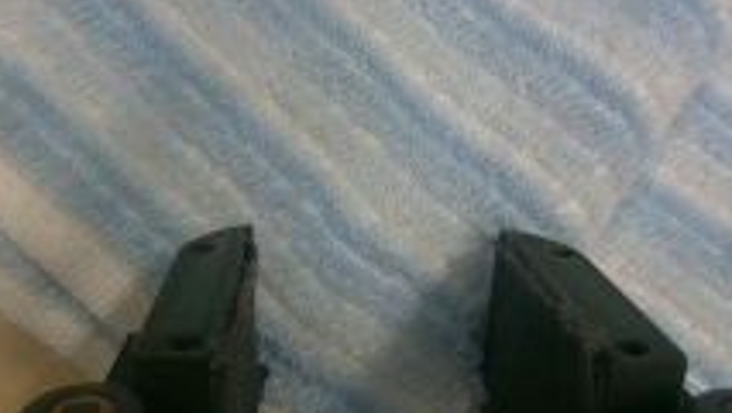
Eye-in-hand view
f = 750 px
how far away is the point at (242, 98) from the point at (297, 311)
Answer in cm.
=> They're about 3.3 cm apart.
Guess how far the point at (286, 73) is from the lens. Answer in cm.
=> Somewhere near 11.3 cm.
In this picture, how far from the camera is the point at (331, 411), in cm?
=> Depth: 10.1 cm.
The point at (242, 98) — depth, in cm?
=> Roughly 11.1 cm.
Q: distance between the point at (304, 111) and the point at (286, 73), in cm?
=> approx 0.6 cm
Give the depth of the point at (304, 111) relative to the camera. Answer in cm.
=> The camera is 11.2 cm from the point at (304, 111).
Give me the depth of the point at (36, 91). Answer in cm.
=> 10.6 cm from the camera.
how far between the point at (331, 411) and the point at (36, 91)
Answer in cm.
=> Best guess: 6.3 cm.
